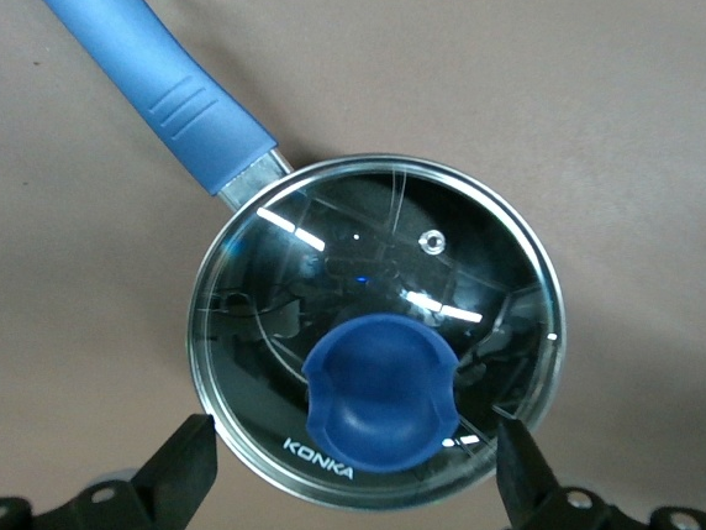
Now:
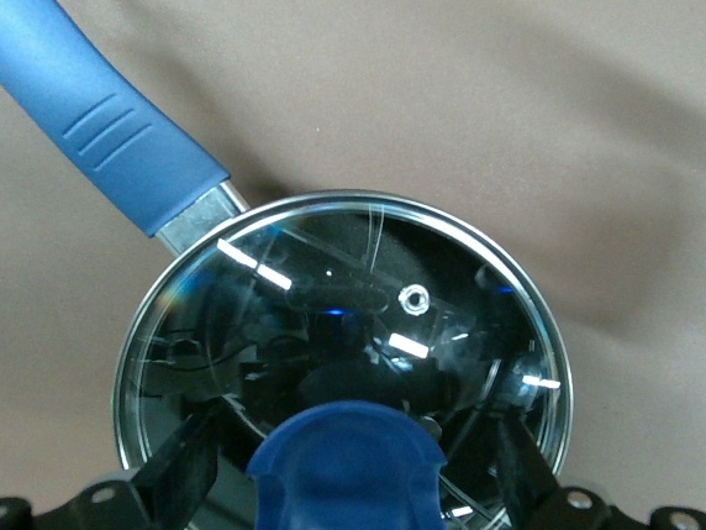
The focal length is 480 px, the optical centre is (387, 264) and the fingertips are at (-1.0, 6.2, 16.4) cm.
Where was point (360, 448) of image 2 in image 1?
[391, 353]
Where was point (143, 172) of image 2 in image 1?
[211, 140]
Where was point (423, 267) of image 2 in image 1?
[439, 219]
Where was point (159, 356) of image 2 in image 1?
[215, 306]
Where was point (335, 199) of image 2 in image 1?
[365, 161]
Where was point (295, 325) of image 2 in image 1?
[330, 284]
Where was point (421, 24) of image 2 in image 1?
[435, 11]
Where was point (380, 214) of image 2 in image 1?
[403, 173]
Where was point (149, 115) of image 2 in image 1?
[216, 93]
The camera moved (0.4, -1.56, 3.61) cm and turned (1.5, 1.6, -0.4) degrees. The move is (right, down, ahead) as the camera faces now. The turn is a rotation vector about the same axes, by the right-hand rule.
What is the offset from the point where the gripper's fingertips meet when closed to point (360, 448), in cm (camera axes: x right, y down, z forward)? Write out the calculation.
In image 1: (391, 353)
Lens distortion: small
With the camera's turn undone = (391, 353) rotated by (-1.5, -1.6, 0.4) degrees = (377, 366)
Disparity in y = 366 - 448 = -82 px
Pixels from centre = 366 - 264 = 102 px
Depth = (focal length * move down - pixels from centre * move ahead) / disparity = (480 * (-1.56) - 102 * 3.61) / (-82) = (-748.8 - 368.22) / (-82) = -1117.02 / (-82) = 13.6 cm
Right of the camera = (x - centre x) * depth / focal length = (360 - 387) * 13.6 / 480 = -0.8 cm
Down from the camera = (y - centre y) * depth / focal length = (448 - 264) * 13.6 / 480 = 5.2 cm
From the fingertips = (right, down, depth) - fingertips = (-0.8, 5.2, 13.6) - (-1.0, 6.2, 16.4) = (0.2, -1.0, -2.8) cm
Between the fingers? maybe
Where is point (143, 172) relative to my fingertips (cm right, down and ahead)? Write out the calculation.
In image 1: (211, 140)
Lens distortion: small
With the camera's turn undone = (211, 140) rotated by (-1.5, -1.6, 0.4) degrees = (198, 151)
Disparity in x = 198 - 143 = 55 px
Pixels from centre = 198 - 387 = -189 px
Depth = (focal length * move right - pixels from centre * move ahead) / disparity = (480 * 0.4 - (-189) * 3.61) / 55 = (192 - (-682.29)) / 55 = 874.29 / 55 = 15.9 cm
Right of the camera = (x - centre x) * depth / focal length = (143 - 387) * 15.9 / 480 = -8.1 cm
Down from the camera = (y - centre y) * depth / focal length = (172 - 264) * 15.9 / 480 = -3.0 cm
From the fingertips = (right, down, depth) - fingertips = (-8.1, -3.0, 15.9) - (-1.0, 6.2, 16.4) = (-7.1, -9.2, -0.5) cm
Between the fingers? no
